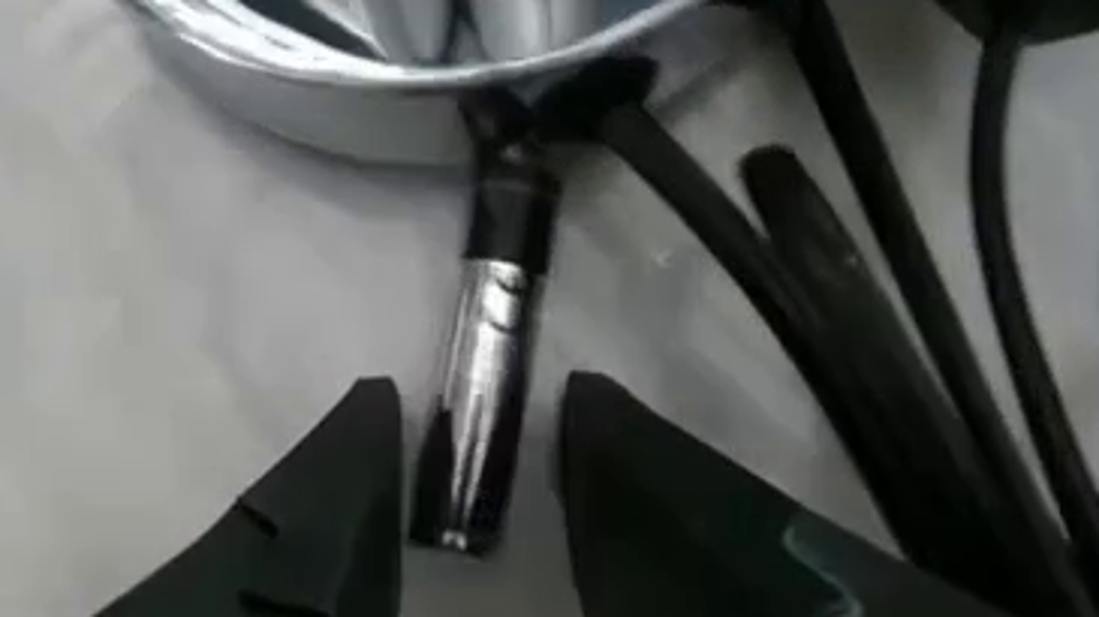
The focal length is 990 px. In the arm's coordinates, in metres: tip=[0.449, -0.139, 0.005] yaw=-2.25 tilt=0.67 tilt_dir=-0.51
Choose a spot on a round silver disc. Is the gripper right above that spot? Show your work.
Round silver disc: at (441, 22)
Where the gripper would land: (503, 430)
Error right in the picture ~ -0.005 m
Error up in the picture ~ 0.037 m
Picture right, in the arm's axes = (cos(yaw), sin(yaw)) = (cos(-2.25), sin(-2.25)) = (-0.628, -0.778)
Picture up, in the arm's axes = (-sin(yaw), cos(yaw)) = (0.778, -0.628)
Move = error right * picture right + error up * picture up = -0.005 * (-0.628, -0.778) + 0.037 * (0.778, -0.628) = (0.032, -0.019) m
Target = tip + move = (0.449, -0.139) + (0.032, -0.019) = (0.481, -0.158) m
Length of the move = sqrt(0.032**2 + (-0.019)**2) = 0.037 m
Lined up (within 0.02 m)? 0.037 >= 0.02, so no
